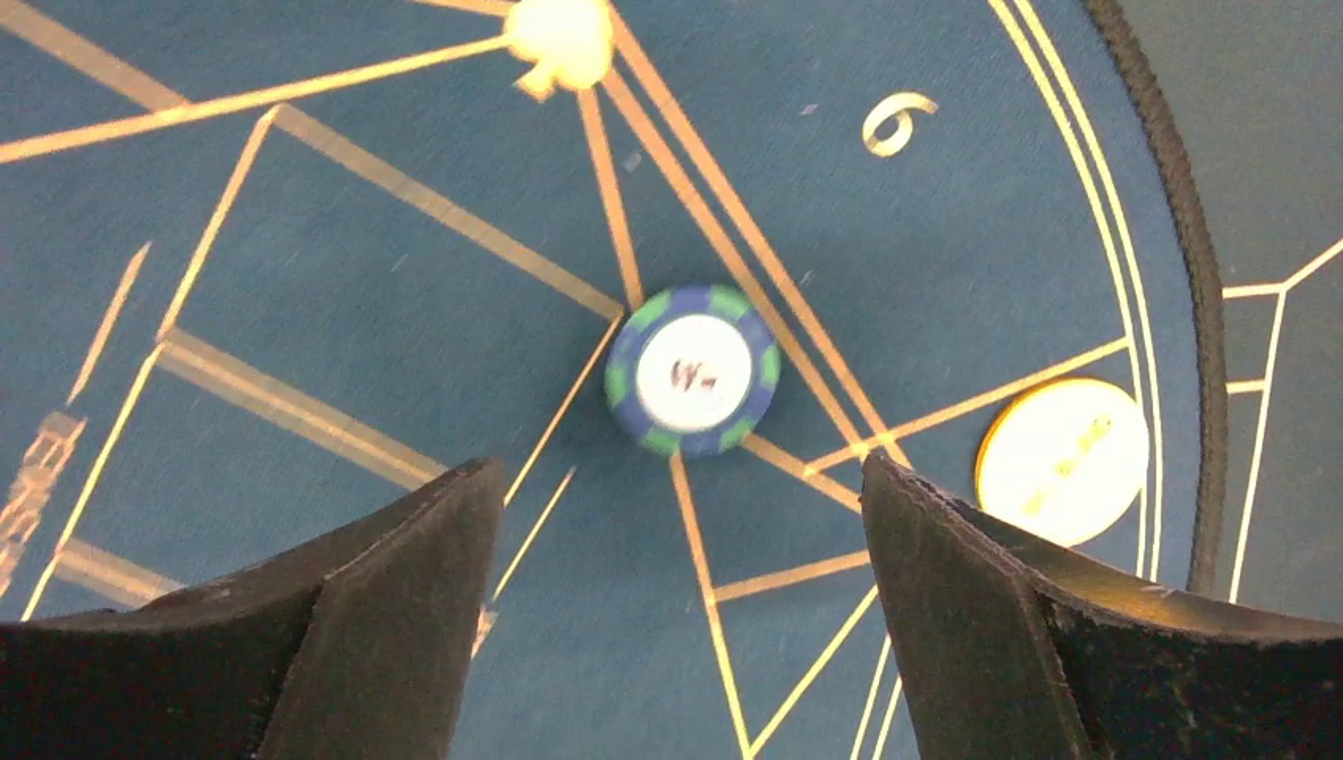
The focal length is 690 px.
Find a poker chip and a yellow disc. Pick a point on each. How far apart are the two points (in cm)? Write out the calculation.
Poker chip: pixel (692, 364), depth ≈ 16.5 cm
Yellow disc: pixel (1060, 467), depth ≈ 19.2 cm
Offset across the image ≈ 10.7 cm
Depth offset = 19.2 - 16.5 = 2.7 cm
Distance = √(offset across the image² + depth offset²) = √(10.7² + 2.7²) = 11.0 cm
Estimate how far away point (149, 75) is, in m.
0.147
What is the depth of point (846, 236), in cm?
17.1
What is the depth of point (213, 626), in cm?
6.1
